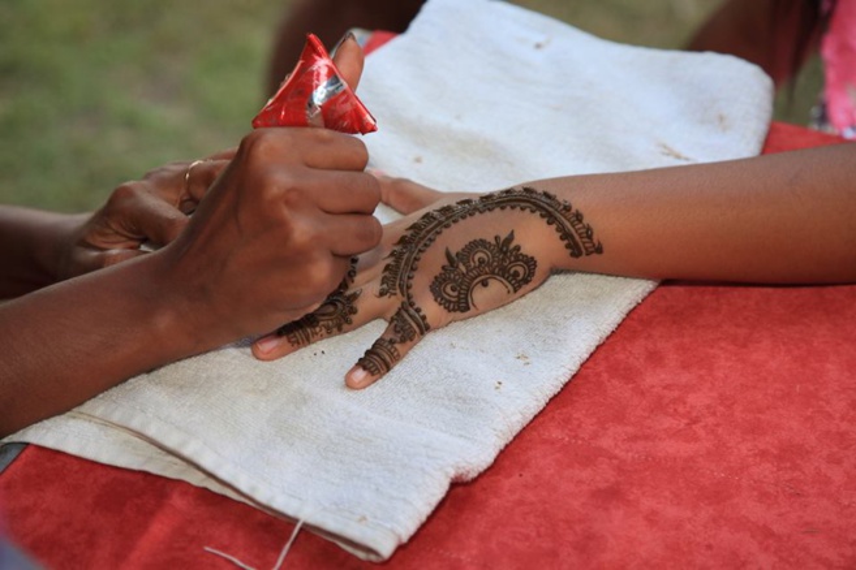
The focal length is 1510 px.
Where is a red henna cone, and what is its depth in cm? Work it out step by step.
Pixel: (315, 96)
Endpoints: (279, 89), (375, 121)
Span in pixels = √((375 − 279)² + (121 − 89)²) = 101 px
Physical span ≈ 4.8 cm
Depth = focal length × physical span / span in pixels = 1510 × 4.8 / 101 = 71.8 cm
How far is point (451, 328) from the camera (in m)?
0.796
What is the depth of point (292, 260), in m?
0.718
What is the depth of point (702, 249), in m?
0.807
